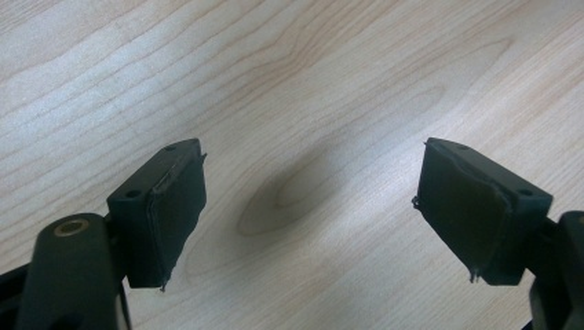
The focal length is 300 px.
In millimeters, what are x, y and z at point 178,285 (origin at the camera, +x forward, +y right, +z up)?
(134, -51, -54)

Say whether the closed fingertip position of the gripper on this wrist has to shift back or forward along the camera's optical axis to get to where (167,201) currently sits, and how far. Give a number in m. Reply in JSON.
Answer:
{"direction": "back", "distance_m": 0.032}

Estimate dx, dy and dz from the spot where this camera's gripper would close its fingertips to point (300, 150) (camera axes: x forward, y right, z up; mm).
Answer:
(36, -1, 2)

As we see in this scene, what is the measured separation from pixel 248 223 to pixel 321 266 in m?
0.041

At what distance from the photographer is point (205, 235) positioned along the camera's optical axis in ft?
0.448

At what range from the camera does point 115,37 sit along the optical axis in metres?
0.134

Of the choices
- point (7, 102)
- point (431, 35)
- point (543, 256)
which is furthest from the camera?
point (431, 35)

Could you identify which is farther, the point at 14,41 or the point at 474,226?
the point at 14,41

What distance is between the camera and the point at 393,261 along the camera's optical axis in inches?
5.80

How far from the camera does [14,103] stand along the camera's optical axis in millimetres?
128

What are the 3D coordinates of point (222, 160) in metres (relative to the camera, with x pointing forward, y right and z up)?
(0.139, -0.032, 0.002)

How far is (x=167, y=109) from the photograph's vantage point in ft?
0.446

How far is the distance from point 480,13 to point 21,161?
0.233 metres

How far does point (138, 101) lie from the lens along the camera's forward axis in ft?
0.441

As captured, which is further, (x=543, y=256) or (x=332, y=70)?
(x=332, y=70)

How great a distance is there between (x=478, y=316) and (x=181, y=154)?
16.5 centimetres

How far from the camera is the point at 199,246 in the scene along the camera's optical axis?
136mm

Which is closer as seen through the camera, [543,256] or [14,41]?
[543,256]

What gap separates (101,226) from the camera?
0.221 feet

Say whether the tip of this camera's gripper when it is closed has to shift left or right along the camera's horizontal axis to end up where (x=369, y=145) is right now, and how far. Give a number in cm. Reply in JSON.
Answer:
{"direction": "right", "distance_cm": 3.4}

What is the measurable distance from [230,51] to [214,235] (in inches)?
3.40

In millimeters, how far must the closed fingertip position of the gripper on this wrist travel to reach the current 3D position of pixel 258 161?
39

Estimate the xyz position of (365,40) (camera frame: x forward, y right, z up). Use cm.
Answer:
(14.9, 3.7, 6.3)

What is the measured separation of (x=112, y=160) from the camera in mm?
132

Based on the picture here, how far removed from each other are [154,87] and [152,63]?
0.43 inches

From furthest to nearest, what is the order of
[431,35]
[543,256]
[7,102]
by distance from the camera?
[431,35]
[7,102]
[543,256]

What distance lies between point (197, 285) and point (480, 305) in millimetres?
142
